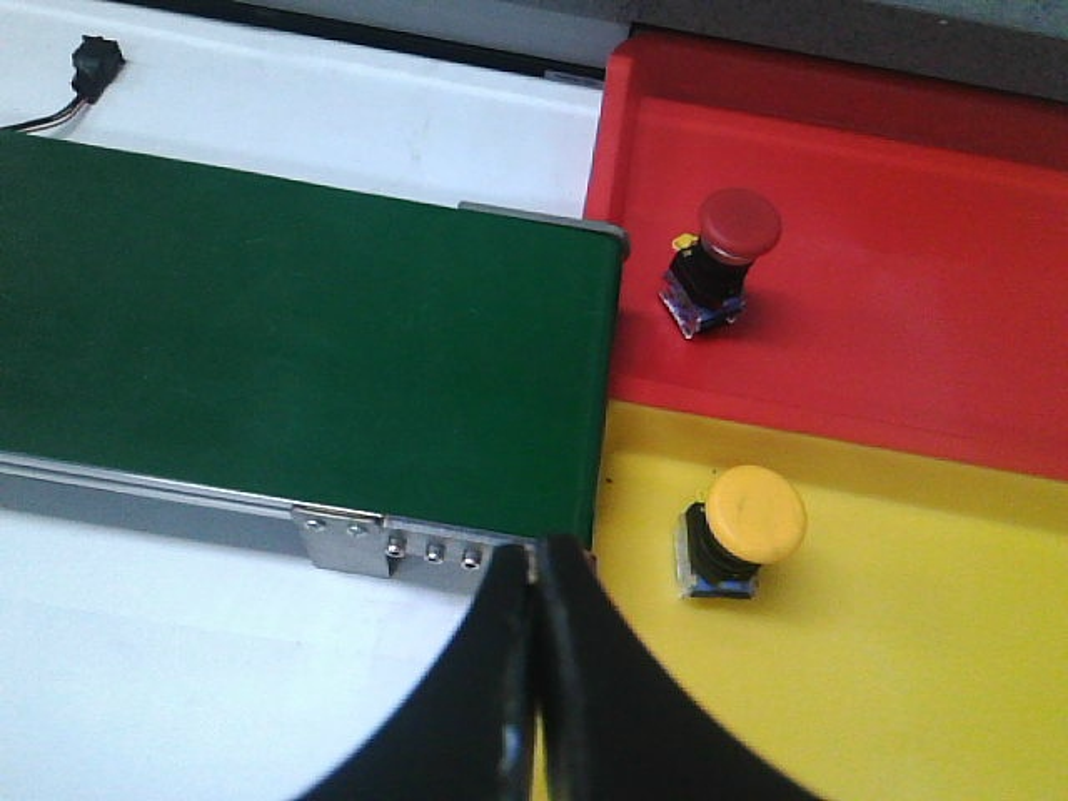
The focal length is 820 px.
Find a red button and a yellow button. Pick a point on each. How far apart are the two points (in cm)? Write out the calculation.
Red button: pixel (740, 217), depth: about 37.2 cm
Yellow button: pixel (755, 509), depth: about 31.0 cm
Difference across the image: about 12.3 cm
Depth difference = 37.2 - 31.0 = 6.2 cm
Straight-line distance = sqrt(difference across the image^2 + depth difference^2) = sqrt(12.3^2 + 6.2^2) = 13.8 cm
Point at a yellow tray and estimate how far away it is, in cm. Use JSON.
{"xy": [891, 666], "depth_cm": 35.5}
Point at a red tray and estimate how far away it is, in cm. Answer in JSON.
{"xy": [903, 326], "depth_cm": 44.4}
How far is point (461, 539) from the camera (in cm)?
30.0
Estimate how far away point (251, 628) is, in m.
0.34
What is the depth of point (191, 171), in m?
0.37
